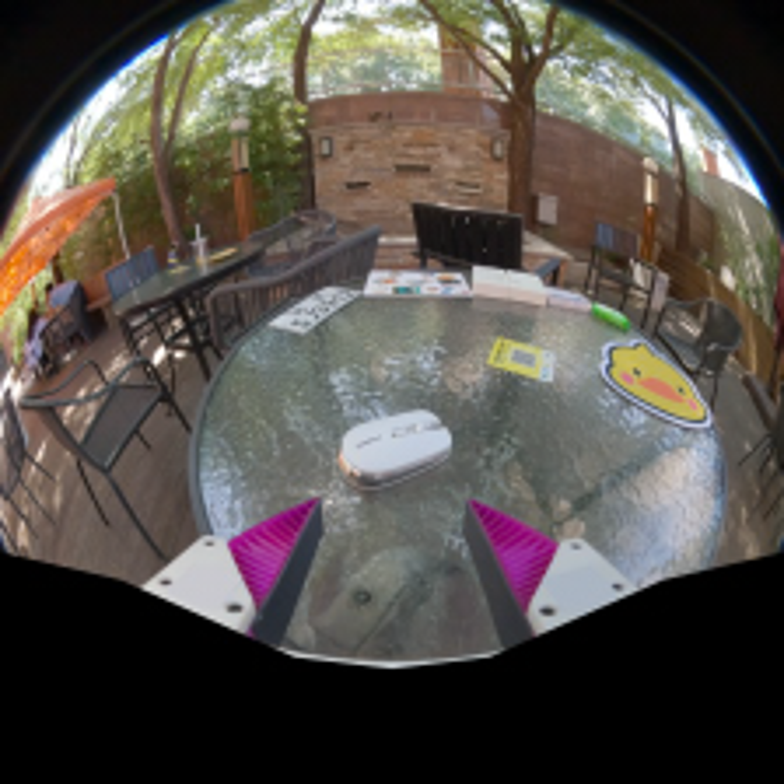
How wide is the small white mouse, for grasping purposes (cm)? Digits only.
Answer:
5.5
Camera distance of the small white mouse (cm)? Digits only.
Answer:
24.2
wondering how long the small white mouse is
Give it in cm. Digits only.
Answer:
9.4
